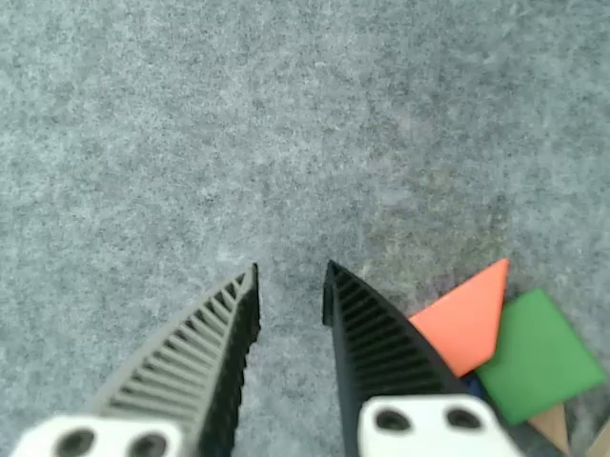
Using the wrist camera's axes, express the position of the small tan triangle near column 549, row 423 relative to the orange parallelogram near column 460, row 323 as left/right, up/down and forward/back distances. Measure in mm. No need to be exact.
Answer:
right by 32 / down by 36 / forward by 3
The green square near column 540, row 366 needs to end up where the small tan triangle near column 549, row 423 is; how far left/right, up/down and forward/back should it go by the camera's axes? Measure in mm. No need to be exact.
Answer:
right by 7 / down by 23 / forward by 7
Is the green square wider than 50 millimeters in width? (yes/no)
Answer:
No.
